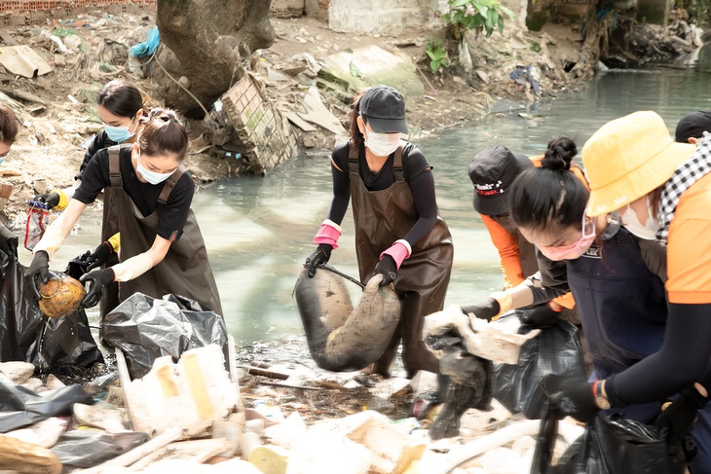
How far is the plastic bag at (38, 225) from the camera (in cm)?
482.4
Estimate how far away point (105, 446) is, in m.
3.236
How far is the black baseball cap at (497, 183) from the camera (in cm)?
385.5
